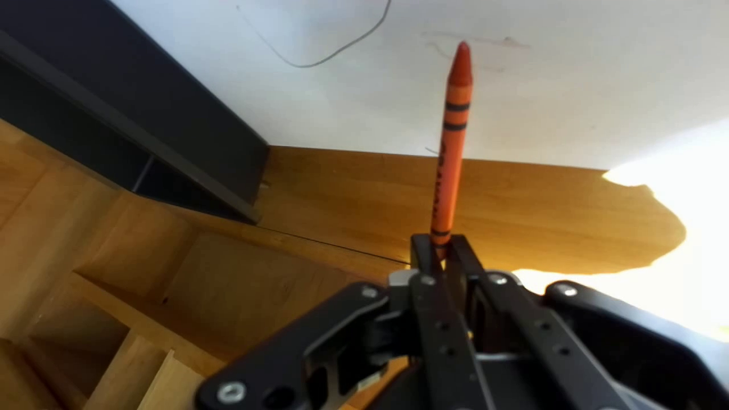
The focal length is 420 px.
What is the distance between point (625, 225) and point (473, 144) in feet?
0.27

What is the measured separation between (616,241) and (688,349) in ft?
0.41

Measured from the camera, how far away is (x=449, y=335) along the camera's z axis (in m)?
0.09

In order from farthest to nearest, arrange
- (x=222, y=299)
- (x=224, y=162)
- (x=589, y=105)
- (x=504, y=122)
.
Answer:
1. (x=222, y=299)
2. (x=224, y=162)
3. (x=504, y=122)
4. (x=589, y=105)

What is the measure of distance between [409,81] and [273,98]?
8.5cm

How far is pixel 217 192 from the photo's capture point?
0.23 meters

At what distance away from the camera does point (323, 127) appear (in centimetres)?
22.1

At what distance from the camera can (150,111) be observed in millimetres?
200

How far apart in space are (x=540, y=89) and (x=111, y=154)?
1.063ft

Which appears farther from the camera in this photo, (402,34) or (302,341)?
(402,34)

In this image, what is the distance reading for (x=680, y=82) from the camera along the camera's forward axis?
0.12 metres

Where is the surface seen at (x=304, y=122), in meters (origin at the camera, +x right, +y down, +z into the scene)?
(-0.033, -0.046, 0.224)

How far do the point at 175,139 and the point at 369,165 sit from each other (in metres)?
0.10

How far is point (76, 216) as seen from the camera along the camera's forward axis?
62.0 centimetres

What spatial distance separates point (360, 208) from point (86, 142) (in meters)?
0.21

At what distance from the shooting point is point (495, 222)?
0.24 m

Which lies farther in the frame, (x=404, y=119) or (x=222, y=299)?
(x=222, y=299)

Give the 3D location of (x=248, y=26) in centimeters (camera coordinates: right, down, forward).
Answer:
(-4.8, -7.3, 16.9)

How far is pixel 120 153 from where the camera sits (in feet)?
1.10

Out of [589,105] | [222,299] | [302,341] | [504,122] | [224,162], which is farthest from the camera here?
[222,299]

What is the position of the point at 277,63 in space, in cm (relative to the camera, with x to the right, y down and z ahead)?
(-3.9, -6.4, 18.4)

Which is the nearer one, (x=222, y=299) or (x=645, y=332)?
(x=645, y=332)

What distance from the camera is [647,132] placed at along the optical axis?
13.6 cm
